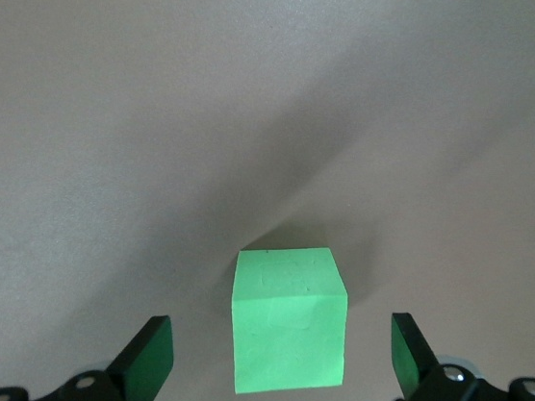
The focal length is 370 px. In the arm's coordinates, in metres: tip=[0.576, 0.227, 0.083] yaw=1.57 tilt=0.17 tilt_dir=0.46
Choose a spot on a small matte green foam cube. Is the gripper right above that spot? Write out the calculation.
Small matte green foam cube: pixel (290, 293)
Where the gripper would land: (278, 240)
Gap right in the picture ≈ 0.005 m
Gap up in the picture ≈ -0.007 m
Picture right, in the arm's axes = (cos(yaw), sin(yaw)) = (cos(1.57), sin(1.57)) = (0.001, 1.000)
Picture up, in the arm's axes = (-sin(yaw), cos(yaw)) = (-1.000, 0.001)
Move = gap right × picture right + gap up × picture up = 0.005 × (0.001, 1.000) + (-0.007) × (-1.000, 0.001) = (0.007, 0.005) m
New position = tip + move = (0.576, 0.227) + (0.007, 0.005) = (0.583, 0.232) m
Length of the move = √(0.007² + 0.005²) = 0.009 m
Lined up (within 0.02 m)? 0.009 < 0.02, so yes
